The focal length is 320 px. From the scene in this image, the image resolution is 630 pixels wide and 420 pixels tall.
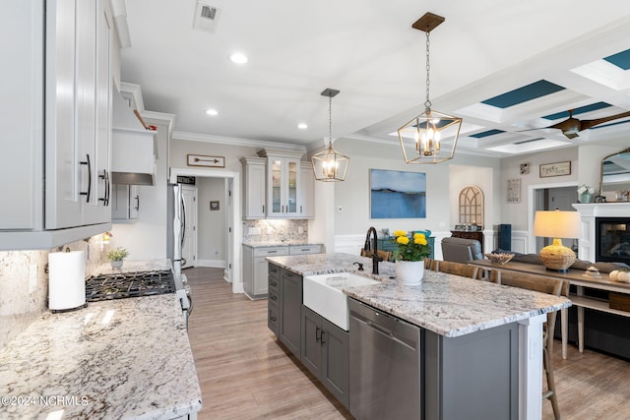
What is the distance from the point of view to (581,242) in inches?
238

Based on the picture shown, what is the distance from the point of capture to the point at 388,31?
91.7 inches

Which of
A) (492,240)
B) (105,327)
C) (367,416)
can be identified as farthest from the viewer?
(492,240)

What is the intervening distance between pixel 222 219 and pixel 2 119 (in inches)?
306

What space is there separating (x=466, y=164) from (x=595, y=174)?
2.29 meters

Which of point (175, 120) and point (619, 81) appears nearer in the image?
point (619, 81)

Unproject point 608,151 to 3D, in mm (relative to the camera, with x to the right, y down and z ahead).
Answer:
(5418, -1071, 5887)

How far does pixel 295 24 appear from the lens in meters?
2.25

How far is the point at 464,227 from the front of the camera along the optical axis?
8.20 metres

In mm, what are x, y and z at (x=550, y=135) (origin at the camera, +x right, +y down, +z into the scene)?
(4168, -1323, 5645)

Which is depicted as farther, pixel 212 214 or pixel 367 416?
pixel 212 214

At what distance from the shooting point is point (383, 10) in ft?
6.86

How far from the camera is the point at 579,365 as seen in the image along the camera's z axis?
2.86 m

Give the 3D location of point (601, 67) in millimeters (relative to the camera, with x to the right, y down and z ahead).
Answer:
(2947, -1466, 3279)

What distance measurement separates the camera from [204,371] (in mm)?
2879

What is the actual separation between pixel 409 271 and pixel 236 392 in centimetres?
168

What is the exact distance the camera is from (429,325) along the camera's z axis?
4.81ft

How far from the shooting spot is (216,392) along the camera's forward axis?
8.34ft

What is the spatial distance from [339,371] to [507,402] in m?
1.00

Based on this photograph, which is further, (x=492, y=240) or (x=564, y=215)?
(x=492, y=240)

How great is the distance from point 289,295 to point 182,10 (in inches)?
94.5

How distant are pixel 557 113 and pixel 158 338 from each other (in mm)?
6026

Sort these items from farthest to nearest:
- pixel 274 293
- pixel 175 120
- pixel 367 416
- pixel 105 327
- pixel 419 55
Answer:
1. pixel 175 120
2. pixel 274 293
3. pixel 419 55
4. pixel 367 416
5. pixel 105 327
